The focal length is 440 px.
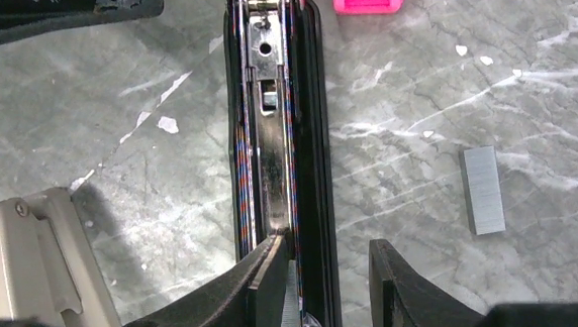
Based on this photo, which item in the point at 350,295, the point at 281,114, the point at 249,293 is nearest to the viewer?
the point at 249,293

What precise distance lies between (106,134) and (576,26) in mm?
194

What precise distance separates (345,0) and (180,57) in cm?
7.0

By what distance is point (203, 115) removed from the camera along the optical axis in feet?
0.606

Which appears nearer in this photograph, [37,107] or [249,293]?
[249,293]

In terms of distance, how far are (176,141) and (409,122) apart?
0.095m

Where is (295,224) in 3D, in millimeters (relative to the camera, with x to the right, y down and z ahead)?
(3, 22, 154)

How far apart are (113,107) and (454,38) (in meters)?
0.140

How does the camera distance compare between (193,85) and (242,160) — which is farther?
(193,85)

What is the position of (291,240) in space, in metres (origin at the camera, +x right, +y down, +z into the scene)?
(0.001, 0.027, 0.153)

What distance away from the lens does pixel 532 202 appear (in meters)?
0.167

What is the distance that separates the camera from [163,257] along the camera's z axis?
189 mm

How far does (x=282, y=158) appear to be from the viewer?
0.503 ft

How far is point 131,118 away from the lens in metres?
0.189

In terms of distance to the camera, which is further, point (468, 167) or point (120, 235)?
point (120, 235)

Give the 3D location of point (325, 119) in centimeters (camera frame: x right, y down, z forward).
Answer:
(1.5, -1.7, 17.3)

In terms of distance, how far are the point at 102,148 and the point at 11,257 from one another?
5.3 cm

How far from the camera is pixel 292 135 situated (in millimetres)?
155

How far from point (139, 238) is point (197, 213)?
0.027m

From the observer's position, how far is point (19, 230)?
0.167 m

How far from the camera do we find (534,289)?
0.168 m

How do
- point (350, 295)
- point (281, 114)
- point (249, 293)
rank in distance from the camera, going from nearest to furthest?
1. point (249, 293)
2. point (281, 114)
3. point (350, 295)

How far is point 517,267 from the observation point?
6.63 inches
